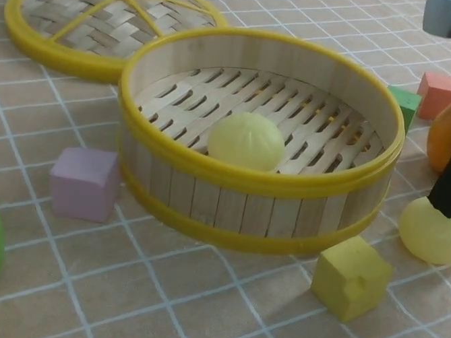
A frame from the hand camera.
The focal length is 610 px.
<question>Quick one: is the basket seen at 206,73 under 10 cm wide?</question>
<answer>No</answer>
